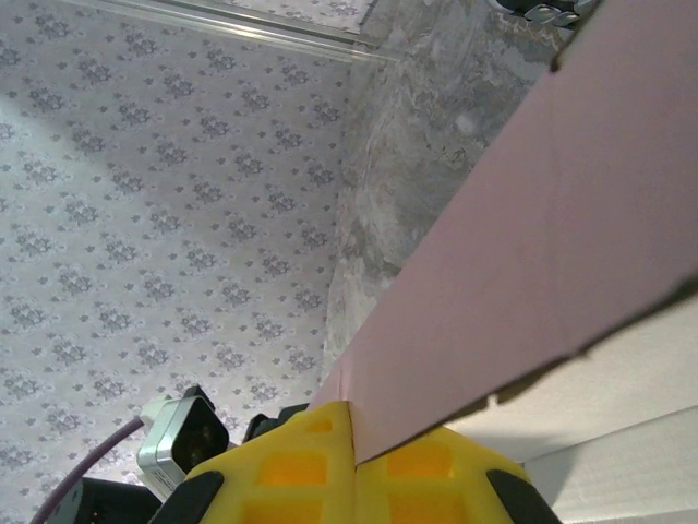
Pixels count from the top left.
### Let me check the distance from the point at (74, 345) to the point at (89, 491).
Options: 14.4 inches | 20.7 inches
20.7 inches

### Is the point at (74, 345) more distant from the camera than 50 inches?
Options: No | Yes
No

### What's the depth of the point at (203, 500) in this frame?
Options: 4.6 inches | 3.2 inches | 1.6 inches | 2.2 inches
2.2 inches

### Along the viewing direction, how far away is the point at (253, 200)?
Options: 29.9 inches | 60.9 inches
29.9 inches

